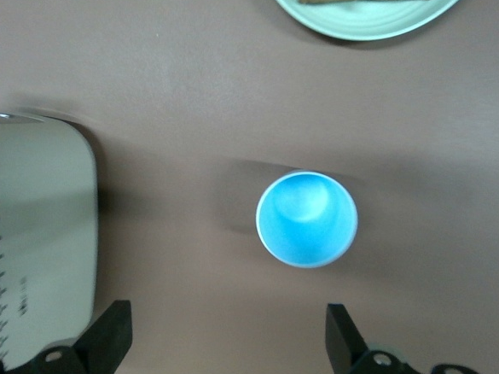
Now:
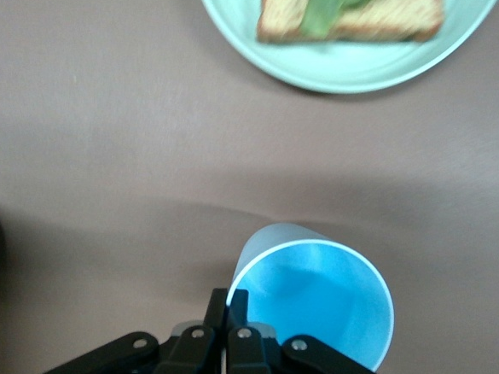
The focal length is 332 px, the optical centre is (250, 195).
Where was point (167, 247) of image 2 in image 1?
[226, 165]
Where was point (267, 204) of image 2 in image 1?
[302, 131]
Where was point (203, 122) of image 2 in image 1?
[254, 67]
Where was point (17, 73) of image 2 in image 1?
[114, 31]
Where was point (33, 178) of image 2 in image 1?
[126, 112]
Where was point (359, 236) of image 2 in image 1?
[373, 157]
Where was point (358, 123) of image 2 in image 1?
[375, 66]
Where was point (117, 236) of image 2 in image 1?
[188, 156]
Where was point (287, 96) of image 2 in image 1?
[320, 46]
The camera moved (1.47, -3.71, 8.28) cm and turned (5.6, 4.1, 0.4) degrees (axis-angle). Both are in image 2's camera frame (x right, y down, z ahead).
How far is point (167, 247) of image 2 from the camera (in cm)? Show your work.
In image 1: (226, 165)
Lens distortion: small
Without the rotation = (226, 165) rotated by (-5.6, -4.1, -0.4) degrees = (202, 198)
Shift in y = 198 − 247 = -49 px
Pixels from centre = 198 − 195 = 3 px
Depth = (focal length × move down − pixels from centre × move ahead) / shift = (332 × (-3.71) − 3 × 8.28) / (-49) = (-1231.72 − 24.84) / (-49) = -1256.56 / (-49) = 25.6 cm
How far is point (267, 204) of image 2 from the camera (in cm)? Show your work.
In image 1: (302, 131)
Lens distortion: small
Without the rotation = (302, 131) rotated by (-5.6, -4.1, -0.4) degrees = (277, 164)
Shift in y = 164 − 204 = -40 px
Pixels from centre = 164 − 195 = -31 px
Depth = (focal length × move down − pixels from centre × move ahead) / shift = (332 × (-3.71) − (-31) × 8.28) / (-40) = (-1231.72 − (-256.68)) / (-40) = -975.04 / (-40) = 24.4 cm
